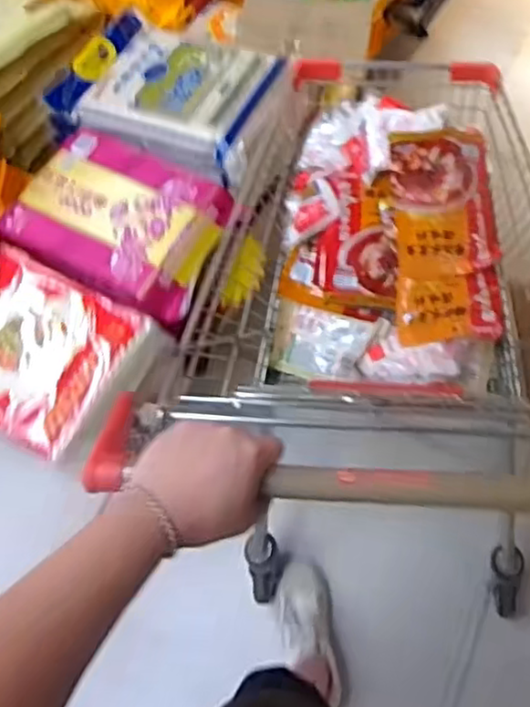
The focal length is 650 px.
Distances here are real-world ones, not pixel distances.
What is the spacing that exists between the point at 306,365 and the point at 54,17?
0.949 meters

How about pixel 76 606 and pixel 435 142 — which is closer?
pixel 76 606

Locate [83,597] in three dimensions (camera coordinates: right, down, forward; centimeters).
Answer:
(-11.2, 14.7, 49.9)

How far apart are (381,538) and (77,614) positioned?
1012 millimetres

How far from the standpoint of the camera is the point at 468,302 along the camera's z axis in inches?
40.05

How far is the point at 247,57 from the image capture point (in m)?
1.111

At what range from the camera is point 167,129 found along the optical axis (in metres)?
1.119

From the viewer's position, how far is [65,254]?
43.94 inches

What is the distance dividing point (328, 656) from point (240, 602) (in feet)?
0.973

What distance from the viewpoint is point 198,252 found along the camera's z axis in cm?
110.6

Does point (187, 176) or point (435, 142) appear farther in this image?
point (187, 176)

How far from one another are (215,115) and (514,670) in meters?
1.140

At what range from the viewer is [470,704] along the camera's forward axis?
1.334 meters

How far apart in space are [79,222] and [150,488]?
0.697 m

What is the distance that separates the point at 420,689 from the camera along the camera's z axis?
1.373 m

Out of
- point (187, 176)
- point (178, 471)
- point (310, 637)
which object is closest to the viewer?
point (178, 471)

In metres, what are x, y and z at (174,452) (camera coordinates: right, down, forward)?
(-0.068, 0.071, 0.575)

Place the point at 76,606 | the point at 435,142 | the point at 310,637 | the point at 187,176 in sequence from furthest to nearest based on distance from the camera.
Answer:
the point at 310,637
the point at 187,176
the point at 435,142
the point at 76,606

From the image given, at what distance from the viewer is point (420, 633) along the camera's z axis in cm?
139.0

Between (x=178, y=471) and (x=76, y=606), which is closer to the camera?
(x=76, y=606)

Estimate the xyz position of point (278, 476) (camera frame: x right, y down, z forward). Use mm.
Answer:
(15, 93, 577)

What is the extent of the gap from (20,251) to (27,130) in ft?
1.579

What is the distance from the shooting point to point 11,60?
4.351ft
